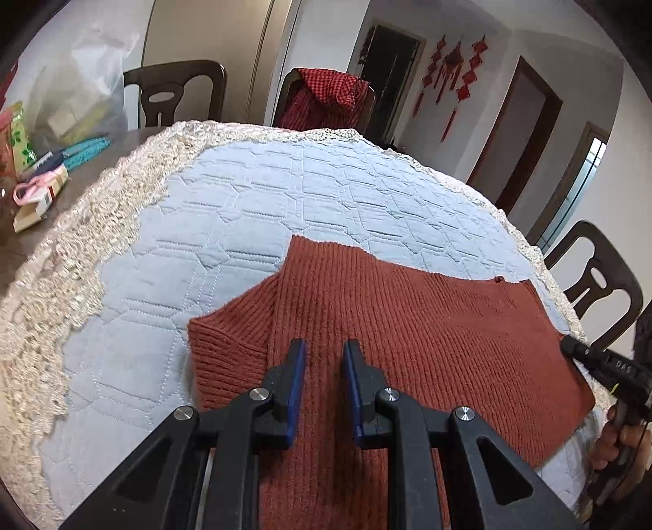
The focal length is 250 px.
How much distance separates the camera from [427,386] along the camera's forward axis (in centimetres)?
12.5

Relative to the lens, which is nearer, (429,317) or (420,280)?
(429,317)

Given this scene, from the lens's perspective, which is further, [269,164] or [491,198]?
[491,198]

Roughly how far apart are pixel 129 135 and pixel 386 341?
645 millimetres

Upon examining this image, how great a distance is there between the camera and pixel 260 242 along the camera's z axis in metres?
0.198

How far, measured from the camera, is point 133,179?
23.0 cm

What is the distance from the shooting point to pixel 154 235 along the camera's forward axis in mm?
173

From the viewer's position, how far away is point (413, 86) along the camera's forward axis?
7.808 feet

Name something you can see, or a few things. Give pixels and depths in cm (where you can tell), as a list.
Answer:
- pale blue quilted table cover (245, 212): 22.1 cm
- red checked cloth (326, 98): 76.1 cm
- ribbed cuff (220, 351): 11.2 cm
- rust-red ribbed knit sweater (408, 326): 15.5 cm
- plastic bag (81, 91)

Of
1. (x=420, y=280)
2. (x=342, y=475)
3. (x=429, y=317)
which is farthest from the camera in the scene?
(x=420, y=280)

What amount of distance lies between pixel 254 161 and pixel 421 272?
10.12 inches

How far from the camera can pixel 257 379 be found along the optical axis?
112mm

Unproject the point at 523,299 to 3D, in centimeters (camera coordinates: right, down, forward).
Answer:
(22.9, 2.1, 21.9)

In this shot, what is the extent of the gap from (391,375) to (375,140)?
12.124ft

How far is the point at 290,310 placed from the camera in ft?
0.463

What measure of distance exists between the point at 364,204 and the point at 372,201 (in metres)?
0.016

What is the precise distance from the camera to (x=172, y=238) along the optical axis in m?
0.176

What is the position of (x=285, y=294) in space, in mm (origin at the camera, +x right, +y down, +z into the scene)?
(-22, 8, 148)
